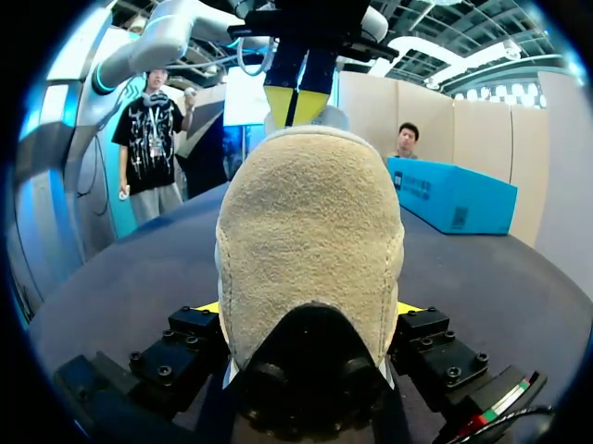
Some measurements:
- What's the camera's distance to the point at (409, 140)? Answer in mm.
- 1485 millimeters
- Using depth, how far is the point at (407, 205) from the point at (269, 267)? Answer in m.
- 0.520 meters
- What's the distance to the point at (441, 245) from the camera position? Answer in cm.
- 28.2 centimeters
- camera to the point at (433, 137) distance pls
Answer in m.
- 1.721 meters
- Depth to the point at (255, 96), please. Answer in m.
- 1.463 meters
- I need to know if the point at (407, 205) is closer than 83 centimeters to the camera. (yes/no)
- Yes
